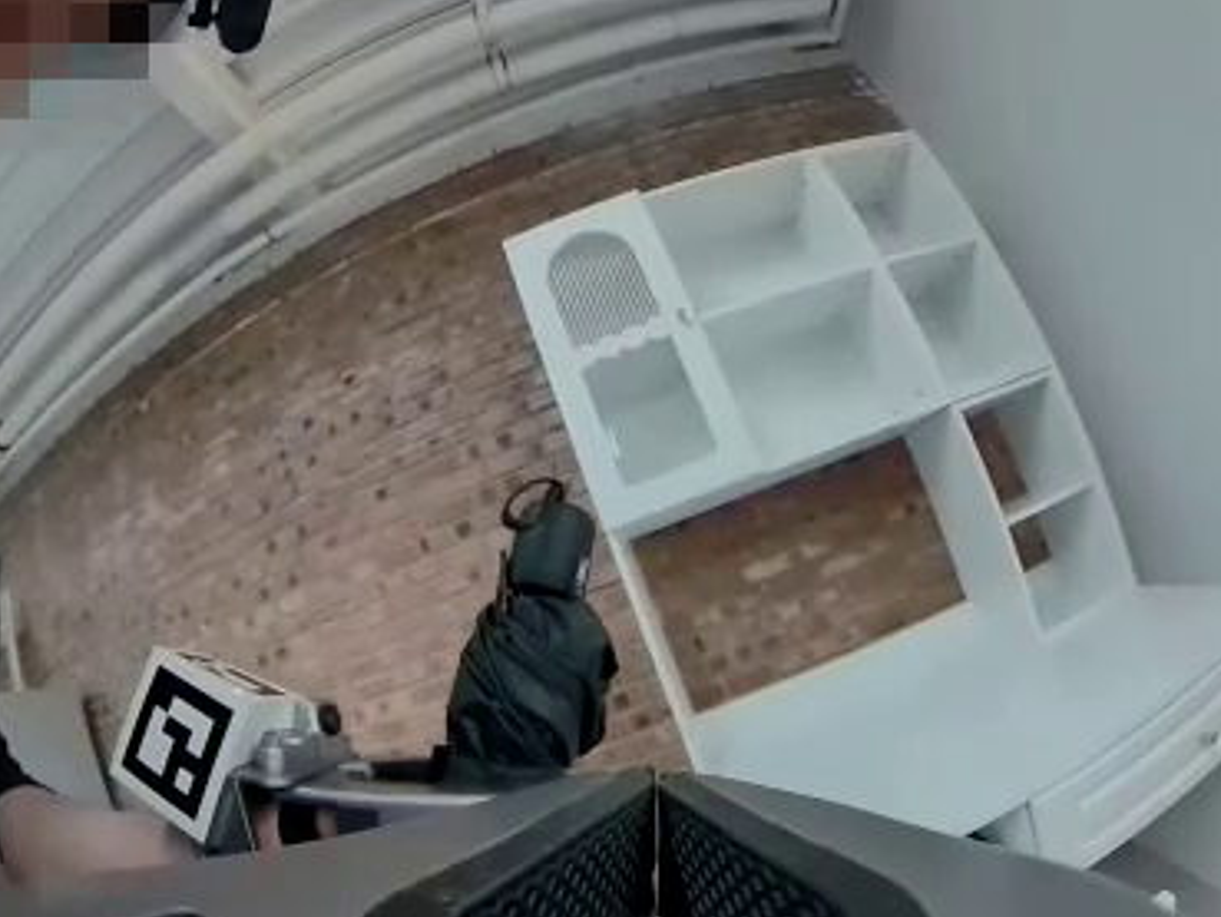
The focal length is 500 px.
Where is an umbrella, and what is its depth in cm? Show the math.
Position in the image: (531, 650)
Edges: (475, 623), (616, 662)
Span in the image = sqrt((616 - 475)^2 + (662 - 623)^2) = 146 px
Physical span ≈ 6.9 cm
Depth = focal length * physical span / span in the image = 500 * 6.9 / 146 = 23.6 cm
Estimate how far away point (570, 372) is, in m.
0.891
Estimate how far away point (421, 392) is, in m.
1.254
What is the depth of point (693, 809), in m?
0.089
